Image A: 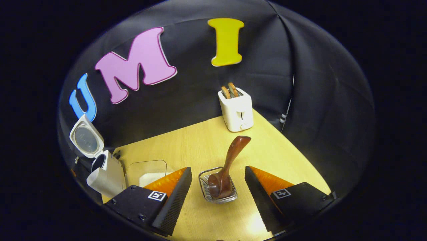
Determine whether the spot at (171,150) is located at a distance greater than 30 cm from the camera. yes
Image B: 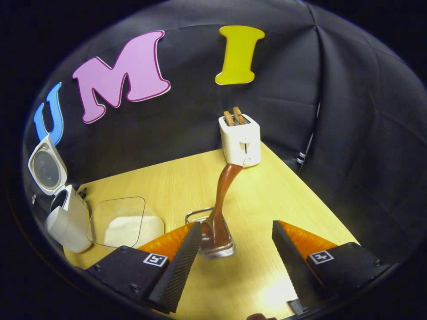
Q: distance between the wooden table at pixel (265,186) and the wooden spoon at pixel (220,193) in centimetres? 22.7
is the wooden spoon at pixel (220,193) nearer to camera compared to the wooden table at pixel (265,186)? yes
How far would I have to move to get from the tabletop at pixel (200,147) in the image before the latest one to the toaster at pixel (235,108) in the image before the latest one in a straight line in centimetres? 24.0
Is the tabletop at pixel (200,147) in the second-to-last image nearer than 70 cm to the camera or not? yes
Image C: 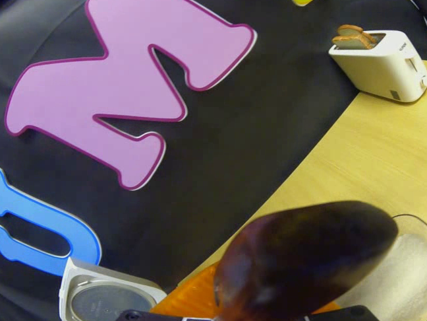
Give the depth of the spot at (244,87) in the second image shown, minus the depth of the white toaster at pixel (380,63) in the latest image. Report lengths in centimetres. 21.2
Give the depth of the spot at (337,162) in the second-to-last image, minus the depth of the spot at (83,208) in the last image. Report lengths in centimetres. 9.4
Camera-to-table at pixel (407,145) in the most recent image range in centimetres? 29.3
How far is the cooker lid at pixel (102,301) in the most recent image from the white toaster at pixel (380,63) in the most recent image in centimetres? 73.9
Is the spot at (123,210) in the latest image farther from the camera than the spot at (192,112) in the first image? no
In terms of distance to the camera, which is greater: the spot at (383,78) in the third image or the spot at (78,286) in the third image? spot at (383,78) in the third image
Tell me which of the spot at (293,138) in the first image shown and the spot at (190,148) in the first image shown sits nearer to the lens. spot at (190,148) in the first image shown
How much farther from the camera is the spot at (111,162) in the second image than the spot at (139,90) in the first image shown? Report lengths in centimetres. 18.4
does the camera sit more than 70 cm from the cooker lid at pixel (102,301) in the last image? no
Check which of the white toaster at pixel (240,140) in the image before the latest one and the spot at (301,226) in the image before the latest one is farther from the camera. white toaster at pixel (240,140) in the image before the latest one
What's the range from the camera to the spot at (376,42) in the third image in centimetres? 29.0
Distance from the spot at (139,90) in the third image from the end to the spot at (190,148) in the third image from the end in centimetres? 38.2
